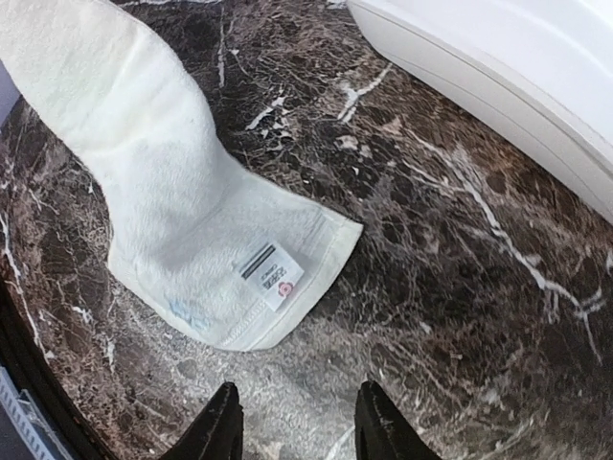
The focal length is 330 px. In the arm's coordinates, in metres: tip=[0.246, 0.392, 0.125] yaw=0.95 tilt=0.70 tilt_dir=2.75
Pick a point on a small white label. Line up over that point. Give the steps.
Small white label: pixel (271, 272)
Going straight down, the gripper lands at: (332, 351)
Gap right in the picture: about -0.035 m
Gap up in the picture: about 0.050 m
Picture right, in the arm's axes = (cos(yaw), sin(yaw)) = (cos(0.95), sin(0.95)) = (0.582, 0.813)
Picture up, in the arm's axes = (-sin(yaw), cos(yaw)) = (-0.813, 0.582)
Move = gap right * picture right + gap up * picture up = -0.035 * (0.582, 0.813) + 0.050 * (-0.813, 0.582) = (-0.061, 0.001) m
Target = tip + move = (0.246, 0.392) + (-0.061, 0.001) = (0.185, 0.393) m
Distance to move = sqrt((-0.061)^2 + 0.001^2) = 0.061 m
Lined up to begin with (within 0.02 m)? 0.061 >= 0.02, so no
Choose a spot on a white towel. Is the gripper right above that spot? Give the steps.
White towel: pixel (101, 79)
Going straight down, the gripper lands at: (332, 351)
Gap right in the picture: about -0.144 m
Gap up in the picture: about 0.174 m
Picture right, in the arm's axes = (cos(yaw), sin(yaw)) = (cos(0.95), sin(0.95)) = (0.582, 0.813)
Picture up, in the arm's axes = (-sin(yaw), cos(yaw)) = (-0.813, 0.582)
Move = gap right * picture right + gap up * picture up = -0.144 * (0.582, 0.813) + 0.174 * (-0.813, 0.582) = (-0.225, -0.016) m
Target = tip + move = (0.246, 0.392) + (-0.225, -0.016) = (0.021, 0.376) m
Distance to move = sqrt((-0.225)^2 + (-0.016)^2) = 0.226 m
Lined up (within 0.02 m)? 0.226 >= 0.02, so no
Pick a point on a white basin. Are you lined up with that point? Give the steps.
White basin: pixel (527, 64)
Going straight down, the gripper lands at: (332, 351)
Gap right in the picture: about 0.176 m
Gap up in the picture: about 0.212 m
Picture right, in the arm's axes = (cos(yaw), sin(yaw)) = (cos(0.95), sin(0.95)) = (0.582, 0.813)
Picture up, in the arm's axes = (-sin(yaw), cos(yaw)) = (-0.813, 0.582)
Move = gap right * picture right + gap up * picture up = 0.176 * (0.582, 0.813) + 0.212 * (-0.813, 0.582) = (-0.070, 0.266) m
Target = tip + move = (0.246, 0.392) + (-0.070, 0.266) = (0.176, 0.658) m
Distance to move = sqrt((-0.070)^2 + 0.266^2) = 0.275 m
Lined up (within 0.02 m)? 0.275 >= 0.02, so no
